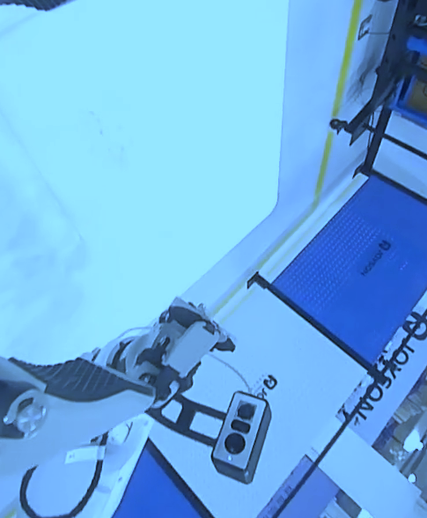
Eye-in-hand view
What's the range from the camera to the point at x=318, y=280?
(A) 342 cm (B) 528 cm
A
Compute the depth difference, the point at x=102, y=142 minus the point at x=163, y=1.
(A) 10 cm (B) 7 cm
B
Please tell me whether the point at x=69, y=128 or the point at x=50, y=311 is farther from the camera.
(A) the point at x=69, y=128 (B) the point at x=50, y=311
B
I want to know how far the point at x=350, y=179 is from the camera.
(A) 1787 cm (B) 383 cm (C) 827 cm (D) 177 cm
B
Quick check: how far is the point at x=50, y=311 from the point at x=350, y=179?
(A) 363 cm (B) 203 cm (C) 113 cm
A
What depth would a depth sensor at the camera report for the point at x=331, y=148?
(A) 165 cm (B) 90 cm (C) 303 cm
C
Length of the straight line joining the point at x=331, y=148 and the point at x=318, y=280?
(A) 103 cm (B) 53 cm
A
